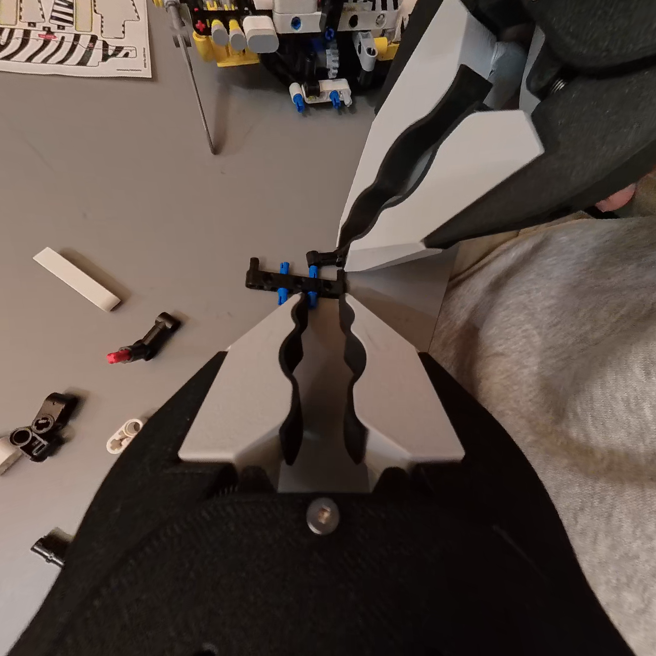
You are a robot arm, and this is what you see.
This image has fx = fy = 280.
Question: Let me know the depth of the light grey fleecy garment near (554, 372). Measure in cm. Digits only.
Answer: 13.3

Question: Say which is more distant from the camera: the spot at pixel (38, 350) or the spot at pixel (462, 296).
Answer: spot at pixel (462, 296)

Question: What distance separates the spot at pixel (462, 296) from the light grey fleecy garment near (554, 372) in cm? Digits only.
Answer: 6.9

